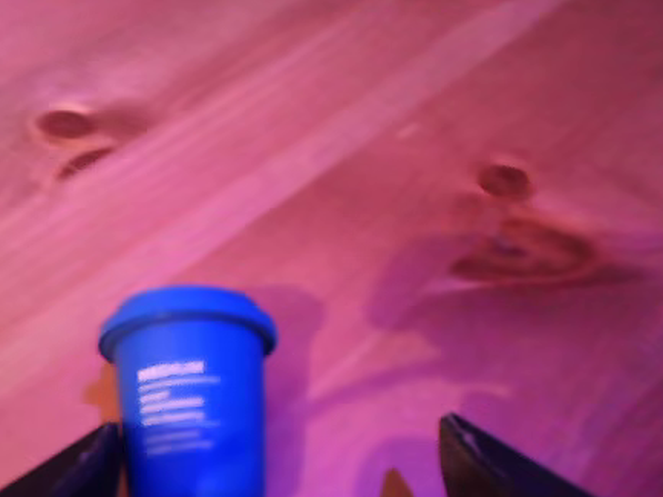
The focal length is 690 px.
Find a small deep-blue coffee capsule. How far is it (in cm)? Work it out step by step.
Position in the image: (189, 412)
Endpoints: (118, 409), (264, 409)
Size in pixels = 264 - 118 = 146 px
True size ≈ 2.8 cm
Distance from the camera = focal length · true size / size in pixels = 690 · 2.8 / 146 = 13.2 cm
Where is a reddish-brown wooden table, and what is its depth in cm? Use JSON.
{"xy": [368, 129], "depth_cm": 20.8}
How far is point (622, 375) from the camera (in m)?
0.162
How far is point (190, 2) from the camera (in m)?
0.242
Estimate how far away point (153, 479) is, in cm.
12.1
